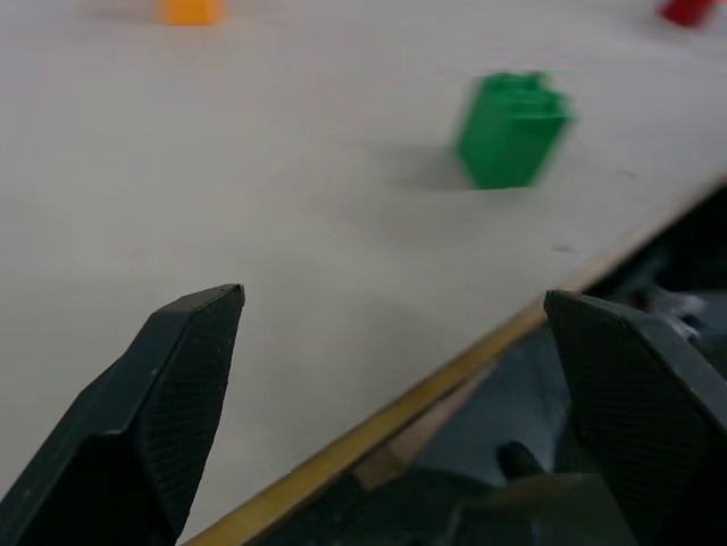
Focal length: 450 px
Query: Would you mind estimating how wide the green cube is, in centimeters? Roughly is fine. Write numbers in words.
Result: four centimetres
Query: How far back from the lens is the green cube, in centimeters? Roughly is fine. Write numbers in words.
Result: eighteen centimetres
